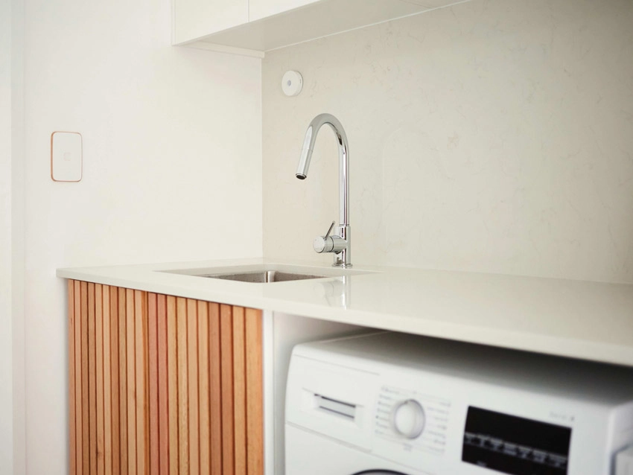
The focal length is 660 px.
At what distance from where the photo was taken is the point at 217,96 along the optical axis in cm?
229

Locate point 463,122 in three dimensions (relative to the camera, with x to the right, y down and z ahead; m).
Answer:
(0.39, -0.30, 1.73)

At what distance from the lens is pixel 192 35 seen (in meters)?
2.09

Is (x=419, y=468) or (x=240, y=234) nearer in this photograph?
(x=419, y=468)

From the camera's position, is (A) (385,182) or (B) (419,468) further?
(A) (385,182)

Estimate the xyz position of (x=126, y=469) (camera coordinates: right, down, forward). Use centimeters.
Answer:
(-48, 59, 168)

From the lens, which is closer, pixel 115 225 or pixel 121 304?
pixel 121 304

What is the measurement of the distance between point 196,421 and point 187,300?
0.26 metres

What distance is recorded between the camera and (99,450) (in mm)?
1801

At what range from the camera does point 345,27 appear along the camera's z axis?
6.67 ft

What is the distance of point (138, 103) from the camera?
210cm

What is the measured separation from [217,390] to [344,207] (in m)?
0.71

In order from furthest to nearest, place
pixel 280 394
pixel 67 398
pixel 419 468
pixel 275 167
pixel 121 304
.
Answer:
pixel 275 167 > pixel 67 398 > pixel 121 304 > pixel 280 394 > pixel 419 468

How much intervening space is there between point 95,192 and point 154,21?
59cm

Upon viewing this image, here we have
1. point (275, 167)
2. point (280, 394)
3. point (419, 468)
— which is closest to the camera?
point (419, 468)

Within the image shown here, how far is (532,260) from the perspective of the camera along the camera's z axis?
5.22ft

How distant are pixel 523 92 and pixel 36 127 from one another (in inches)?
52.3

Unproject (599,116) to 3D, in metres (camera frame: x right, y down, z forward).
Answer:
(0.62, -0.27, 1.45)

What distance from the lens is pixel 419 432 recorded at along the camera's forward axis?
1010 mm

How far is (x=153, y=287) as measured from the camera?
152 cm

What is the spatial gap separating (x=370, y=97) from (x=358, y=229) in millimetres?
404

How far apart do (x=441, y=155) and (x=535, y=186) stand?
30 centimetres

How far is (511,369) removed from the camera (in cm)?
105
